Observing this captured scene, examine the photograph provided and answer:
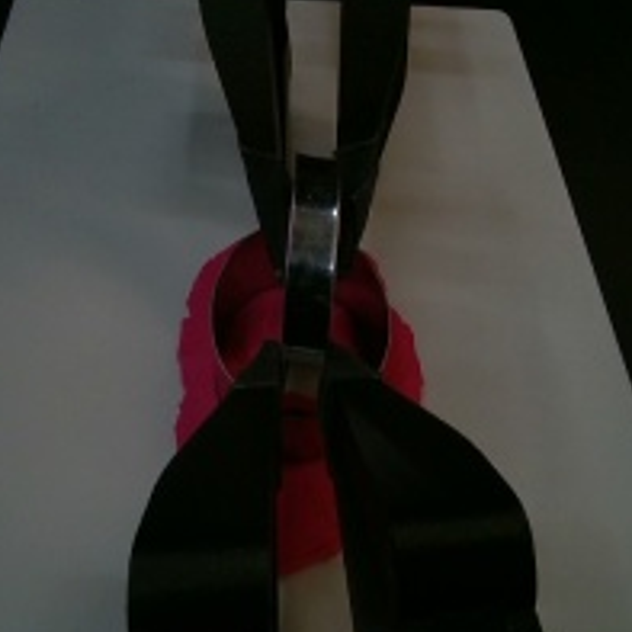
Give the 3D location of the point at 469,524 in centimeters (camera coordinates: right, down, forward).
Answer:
(2.3, 2.4, 7.6)

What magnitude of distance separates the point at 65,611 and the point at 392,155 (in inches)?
6.29

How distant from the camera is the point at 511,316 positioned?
0.579ft

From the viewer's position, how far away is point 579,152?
0.698 ft

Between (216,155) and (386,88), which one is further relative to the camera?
(216,155)

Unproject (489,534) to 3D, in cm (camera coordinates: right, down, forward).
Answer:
(2.6, 2.4, 7.5)

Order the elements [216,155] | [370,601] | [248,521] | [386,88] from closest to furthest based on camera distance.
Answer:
[248,521] → [370,601] → [386,88] → [216,155]

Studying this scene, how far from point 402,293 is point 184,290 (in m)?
0.075

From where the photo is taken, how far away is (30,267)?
162 millimetres

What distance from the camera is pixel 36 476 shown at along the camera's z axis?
0.139 meters

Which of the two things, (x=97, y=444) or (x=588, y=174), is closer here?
(x=97, y=444)

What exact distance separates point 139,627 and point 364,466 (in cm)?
4.3

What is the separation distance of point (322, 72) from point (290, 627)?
159mm

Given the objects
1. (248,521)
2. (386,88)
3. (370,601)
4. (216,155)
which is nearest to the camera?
(248,521)

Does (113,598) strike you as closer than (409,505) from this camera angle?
No

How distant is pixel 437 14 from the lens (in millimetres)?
230

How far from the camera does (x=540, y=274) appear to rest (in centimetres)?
18.4

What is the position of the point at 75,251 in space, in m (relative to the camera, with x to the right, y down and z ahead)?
(-0.082, -0.016, 0.166)

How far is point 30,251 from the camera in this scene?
0.164 meters

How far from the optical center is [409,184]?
0.194 m

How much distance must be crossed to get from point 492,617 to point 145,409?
4.36 inches

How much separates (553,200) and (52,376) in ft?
0.607

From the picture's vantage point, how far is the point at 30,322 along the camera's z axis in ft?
0.510
